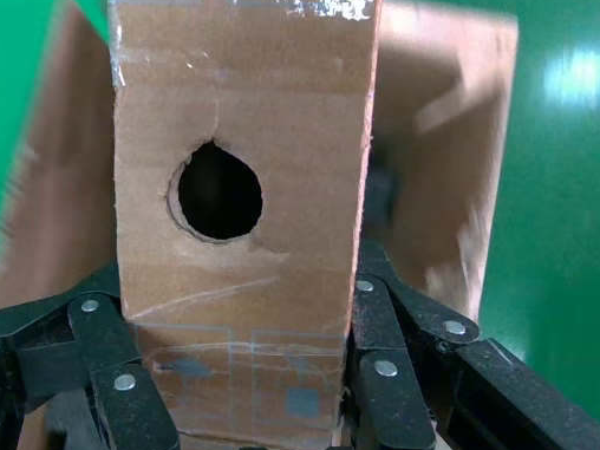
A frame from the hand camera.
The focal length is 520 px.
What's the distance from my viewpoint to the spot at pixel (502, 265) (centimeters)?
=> The depth is 53.3 cm.
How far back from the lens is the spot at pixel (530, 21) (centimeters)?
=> Close to 53.0 cm.
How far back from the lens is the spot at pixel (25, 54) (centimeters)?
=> About 45.9 cm from the camera.
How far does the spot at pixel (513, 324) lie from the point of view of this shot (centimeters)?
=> I'd estimate 53.7 cm.
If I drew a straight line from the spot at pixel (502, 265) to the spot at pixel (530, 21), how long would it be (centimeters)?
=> ~24.0 cm
